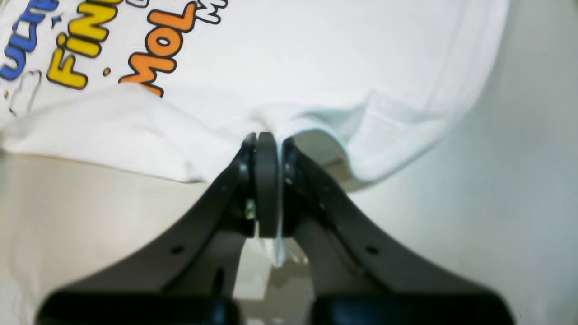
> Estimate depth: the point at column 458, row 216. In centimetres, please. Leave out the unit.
17.8
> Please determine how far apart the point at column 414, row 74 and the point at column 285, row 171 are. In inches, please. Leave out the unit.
5.9
